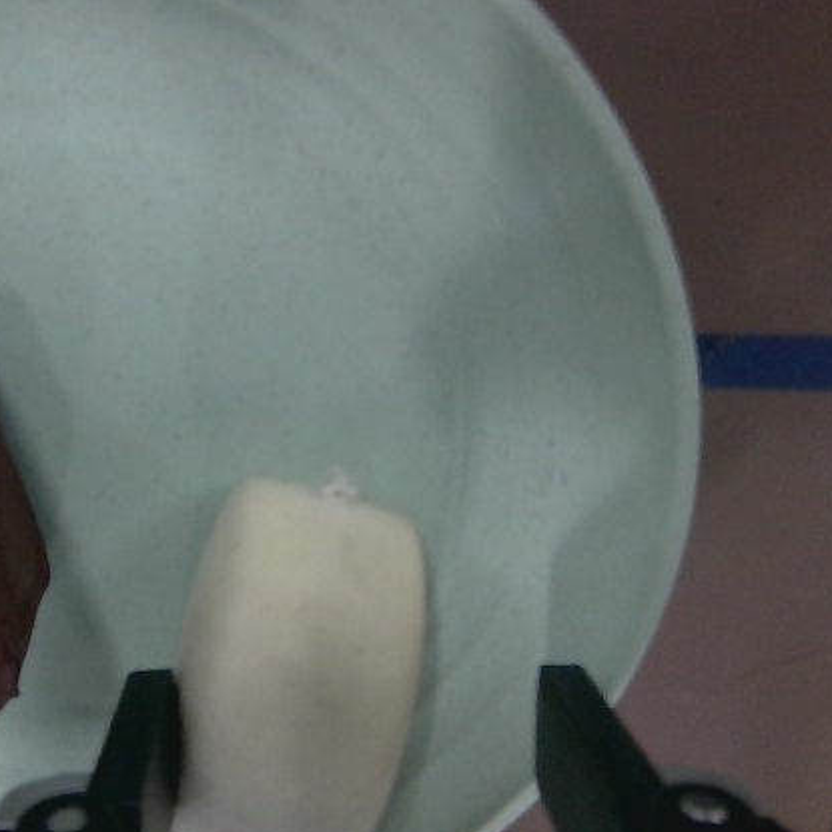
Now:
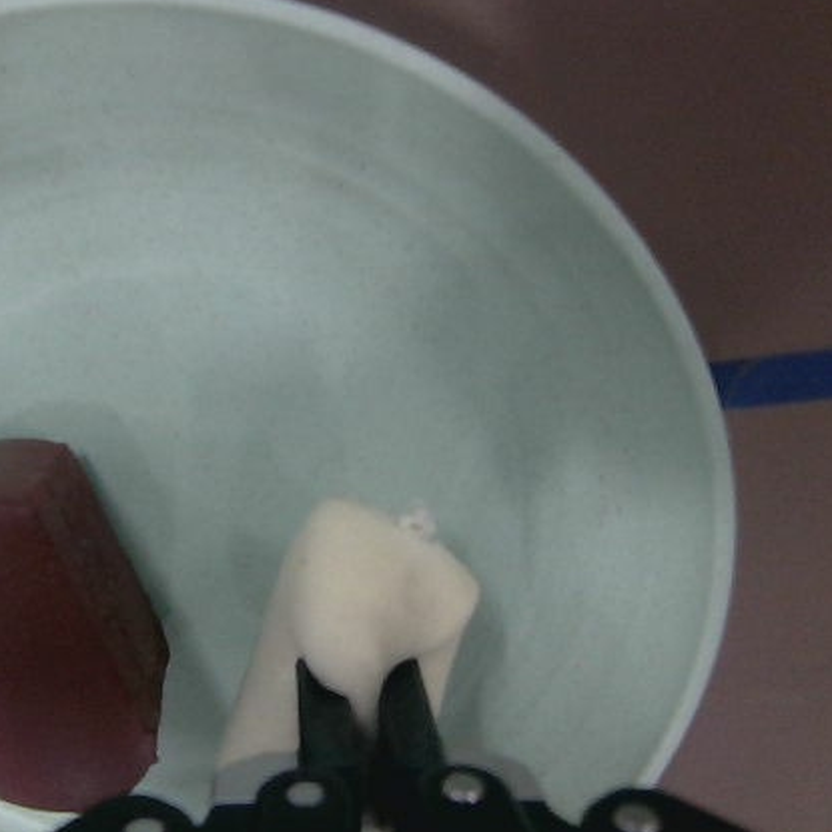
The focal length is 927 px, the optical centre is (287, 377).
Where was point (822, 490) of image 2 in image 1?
[777, 488]
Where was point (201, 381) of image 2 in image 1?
[123, 277]
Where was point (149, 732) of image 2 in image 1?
[12, 662]
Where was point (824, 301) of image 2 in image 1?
[816, 284]
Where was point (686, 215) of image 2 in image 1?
[688, 165]
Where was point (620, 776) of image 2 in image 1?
[522, 765]
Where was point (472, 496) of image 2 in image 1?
[407, 446]
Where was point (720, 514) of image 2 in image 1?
[676, 497]
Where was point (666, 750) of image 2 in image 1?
hidden
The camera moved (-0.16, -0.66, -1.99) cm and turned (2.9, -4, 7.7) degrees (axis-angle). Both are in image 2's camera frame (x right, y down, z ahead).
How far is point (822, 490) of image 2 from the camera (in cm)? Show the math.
In image 1: (777, 488)
Lens distortion: small
With the camera's turn undone = (777, 488) rotated by (-2.9, 4, -7.7) degrees = (880, 467)
Shift in x = 880 − 822 = 58 px
Pixels from centre = 880 − 287 = 593 px
Depth = (focal length × move right − pixels from centre × move ahead) ÷ shift = (927 × (-0.16) − 593 × (-1.99)) ÷ 58 = (-148.32 − (-1180.07)) ÷ 58 = 1031.75 ÷ 58 = 17.8 cm
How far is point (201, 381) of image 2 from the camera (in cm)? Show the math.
In image 1: (123, 277)
Lens distortion: small
With the camera's turn undone = (123, 277) rotated by (-2.9, 4, -7.7) degrees = (181, 343)
Shift in y = 343 − 381 = -38 px
Pixels from centre = 343 − 377 = -34 px
Depth = (focal length × move down − pixels from centre × move ahead) ÷ shift = (927 × (-0.66) − (-34) × (-1.99)) ÷ (-38) = (-611.82 − 67.66) ÷ (-38) = -679.48 ÷ (-38) = 17.9 cm
